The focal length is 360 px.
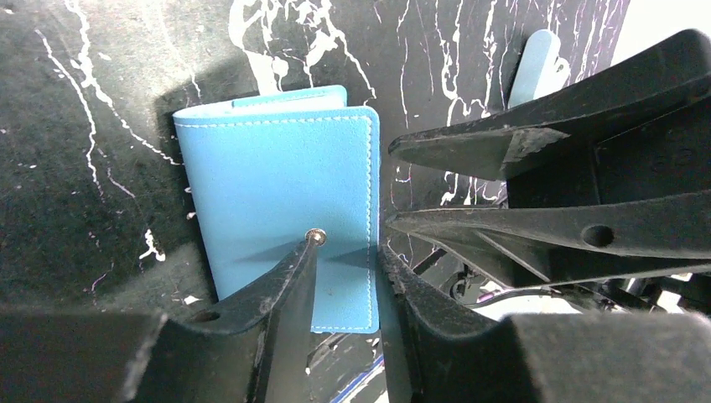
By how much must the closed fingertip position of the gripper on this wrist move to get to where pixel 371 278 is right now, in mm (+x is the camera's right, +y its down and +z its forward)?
(13, 15, 12)

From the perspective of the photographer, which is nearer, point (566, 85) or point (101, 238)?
point (101, 238)

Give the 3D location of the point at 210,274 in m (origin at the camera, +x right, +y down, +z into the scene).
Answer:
(-0.065, 0.032, 0.170)

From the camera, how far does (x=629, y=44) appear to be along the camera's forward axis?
1.617 feet

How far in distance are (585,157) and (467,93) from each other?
0.123 m

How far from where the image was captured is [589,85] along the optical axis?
0.147 metres

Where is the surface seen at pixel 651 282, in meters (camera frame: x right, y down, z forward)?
(0.271, 0.069, 0.320)

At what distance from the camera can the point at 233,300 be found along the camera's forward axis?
0.279ft

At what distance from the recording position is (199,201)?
0.141 metres

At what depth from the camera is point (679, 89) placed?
127 millimetres

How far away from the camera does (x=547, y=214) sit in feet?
0.458

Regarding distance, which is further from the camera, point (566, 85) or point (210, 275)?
point (566, 85)

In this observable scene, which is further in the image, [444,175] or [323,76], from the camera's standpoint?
[444,175]

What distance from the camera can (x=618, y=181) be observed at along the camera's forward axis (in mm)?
149

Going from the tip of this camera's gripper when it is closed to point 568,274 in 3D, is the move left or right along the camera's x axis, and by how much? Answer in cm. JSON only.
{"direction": "right", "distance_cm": 10.0}

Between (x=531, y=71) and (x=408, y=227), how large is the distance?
0.221 metres

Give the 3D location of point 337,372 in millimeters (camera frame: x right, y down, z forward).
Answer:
(-9, 135, 291)

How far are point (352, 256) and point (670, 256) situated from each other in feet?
0.363

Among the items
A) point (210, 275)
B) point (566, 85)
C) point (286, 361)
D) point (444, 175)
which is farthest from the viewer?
point (566, 85)

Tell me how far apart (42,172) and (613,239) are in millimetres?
193

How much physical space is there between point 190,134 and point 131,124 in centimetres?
2.0

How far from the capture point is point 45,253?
0.122m

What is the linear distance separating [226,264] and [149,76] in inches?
3.08

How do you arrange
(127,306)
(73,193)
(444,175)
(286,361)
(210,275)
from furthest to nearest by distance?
(444,175)
(210,275)
(127,306)
(73,193)
(286,361)

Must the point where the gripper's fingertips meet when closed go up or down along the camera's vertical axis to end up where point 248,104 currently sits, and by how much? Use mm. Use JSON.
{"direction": "up", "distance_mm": 57}

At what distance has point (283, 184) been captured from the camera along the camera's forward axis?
13.6cm

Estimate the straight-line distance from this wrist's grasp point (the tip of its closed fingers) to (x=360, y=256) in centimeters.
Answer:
1.0
